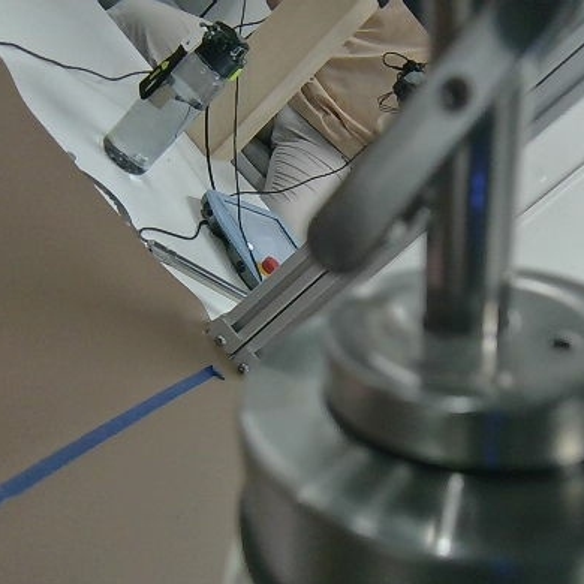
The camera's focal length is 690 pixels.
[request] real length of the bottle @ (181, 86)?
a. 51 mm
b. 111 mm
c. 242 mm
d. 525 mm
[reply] c.
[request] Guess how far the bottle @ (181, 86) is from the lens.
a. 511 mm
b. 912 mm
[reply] b.
